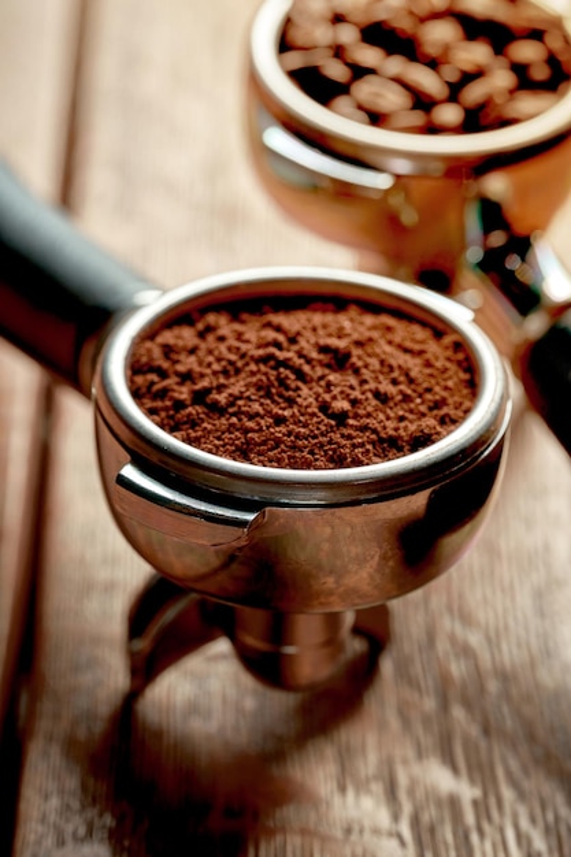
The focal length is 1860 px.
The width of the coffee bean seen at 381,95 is 0.7 cm.
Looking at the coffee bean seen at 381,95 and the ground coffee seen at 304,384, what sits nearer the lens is the ground coffee.
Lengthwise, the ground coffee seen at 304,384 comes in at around 5.5 cm.
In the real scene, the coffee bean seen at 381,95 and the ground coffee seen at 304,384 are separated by 8.7 cm, point to point.
